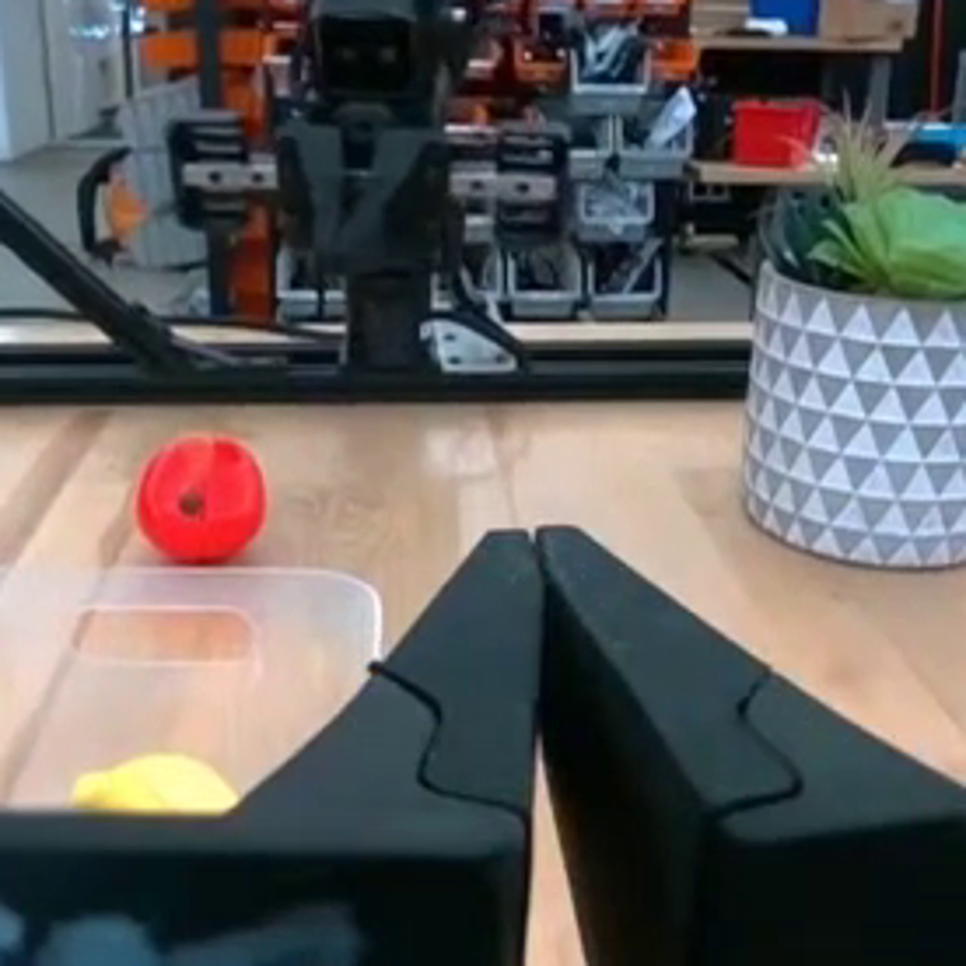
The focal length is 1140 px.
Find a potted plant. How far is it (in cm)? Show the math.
Position in the image: (908, 285)
Opposite edges: (857, 562), (920, 189)
Size in pixels = √((920 - 857)² + (562 - 189)²) = 378 px
True size ≈ 16.9 cm
Distance = focal length × true size / size in pixels = 1140 × 16.9 / 378 = 51.0 cm
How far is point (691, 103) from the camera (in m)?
2.136
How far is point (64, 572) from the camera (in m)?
0.506
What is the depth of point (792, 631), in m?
0.461
